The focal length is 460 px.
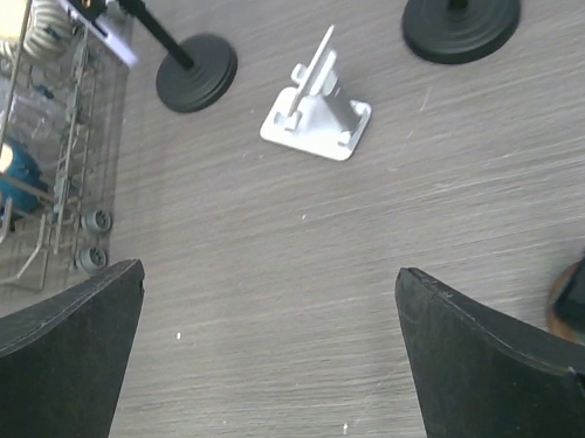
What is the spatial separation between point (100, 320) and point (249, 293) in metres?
0.332

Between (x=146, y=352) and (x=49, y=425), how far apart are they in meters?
0.396

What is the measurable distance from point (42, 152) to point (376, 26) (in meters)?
0.411

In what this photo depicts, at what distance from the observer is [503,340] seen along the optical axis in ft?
0.286

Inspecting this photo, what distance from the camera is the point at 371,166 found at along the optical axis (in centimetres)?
44.6

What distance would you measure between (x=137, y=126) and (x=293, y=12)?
242mm

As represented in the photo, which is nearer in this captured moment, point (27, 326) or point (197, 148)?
point (27, 326)

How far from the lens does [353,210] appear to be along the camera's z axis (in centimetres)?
43.6

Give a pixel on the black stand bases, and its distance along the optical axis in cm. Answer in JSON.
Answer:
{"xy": [194, 71], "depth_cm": 55.5}

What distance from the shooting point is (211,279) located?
463 millimetres

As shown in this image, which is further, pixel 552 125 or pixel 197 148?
pixel 197 148

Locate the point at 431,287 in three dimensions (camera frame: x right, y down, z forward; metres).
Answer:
(0.036, 0.018, 0.121)

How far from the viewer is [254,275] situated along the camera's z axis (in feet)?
1.470

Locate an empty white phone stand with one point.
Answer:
(315,108)

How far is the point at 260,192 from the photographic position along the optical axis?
1.577 feet

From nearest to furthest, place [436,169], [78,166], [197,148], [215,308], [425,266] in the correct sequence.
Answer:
[425,266] → [436,169] → [215,308] → [197,148] → [78,166]

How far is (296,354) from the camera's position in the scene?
405 mm

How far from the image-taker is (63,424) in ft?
0.308

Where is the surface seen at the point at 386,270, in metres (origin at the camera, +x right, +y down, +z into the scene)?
(0.082, 0.045, 0.404)
